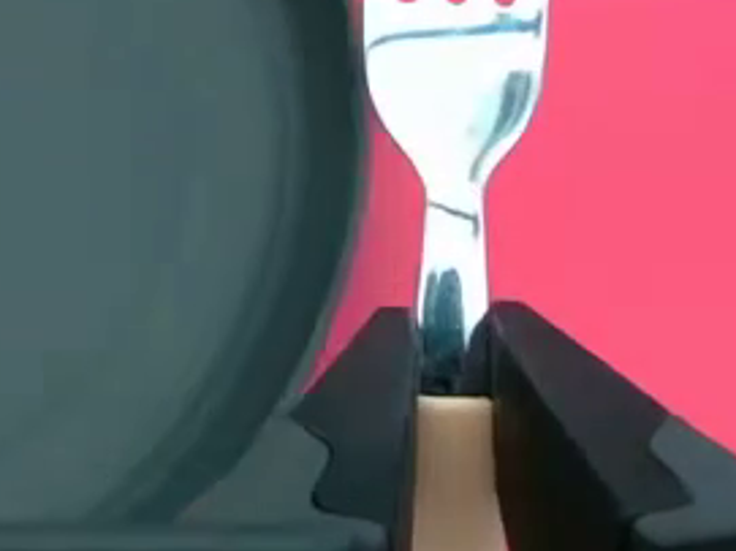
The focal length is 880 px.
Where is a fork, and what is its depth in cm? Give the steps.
Location: (452, 52)
Opposite edges: (365, 40), (544, 48)
Apparent size = sqrt((544 - 365)^2 + (48 - 40)^2) = 179 px
True size: about 2.4 cm
Distance = focal length * true size / apparent size = 880 * 2.4 / 179 = 11.8 cm
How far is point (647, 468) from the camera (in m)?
0.07
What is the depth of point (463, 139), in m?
0.11
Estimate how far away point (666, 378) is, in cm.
21.2
